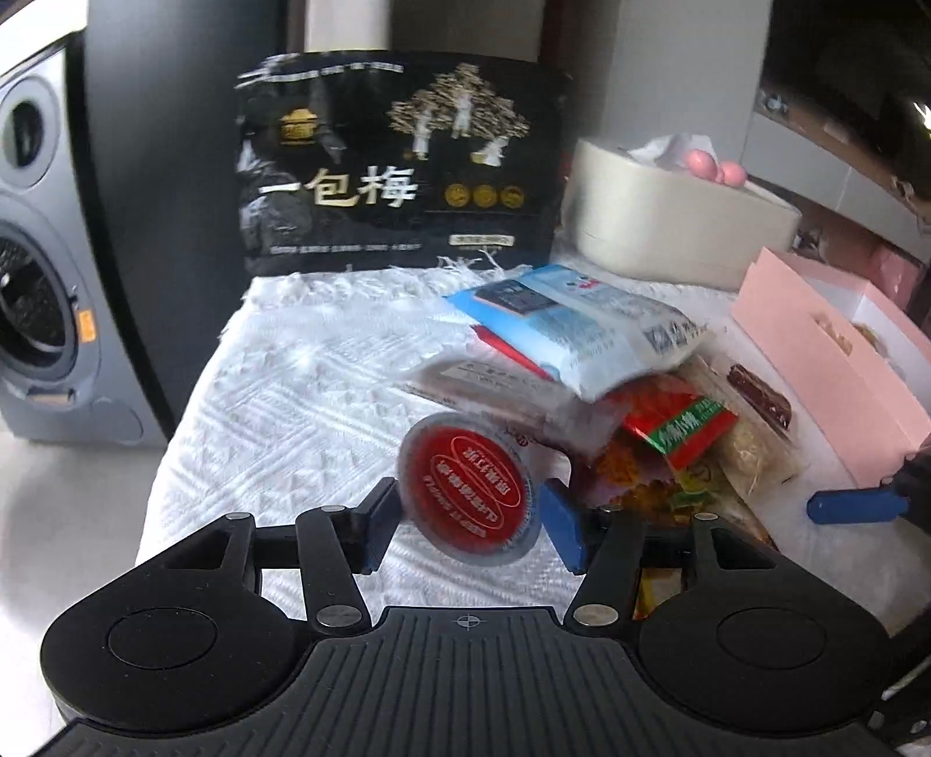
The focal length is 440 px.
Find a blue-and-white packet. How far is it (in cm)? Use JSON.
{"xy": [574, 326], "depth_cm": 20.5}
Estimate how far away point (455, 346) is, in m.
0.237
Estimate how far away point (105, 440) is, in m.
0.696
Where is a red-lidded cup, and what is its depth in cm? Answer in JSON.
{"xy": [466, 487], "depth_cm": 13.1}
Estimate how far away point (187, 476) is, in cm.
15.5
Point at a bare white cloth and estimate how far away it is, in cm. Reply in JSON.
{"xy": [291, 420], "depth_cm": 18.6}
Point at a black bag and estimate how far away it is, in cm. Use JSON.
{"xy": [402, 163], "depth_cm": 26.8}
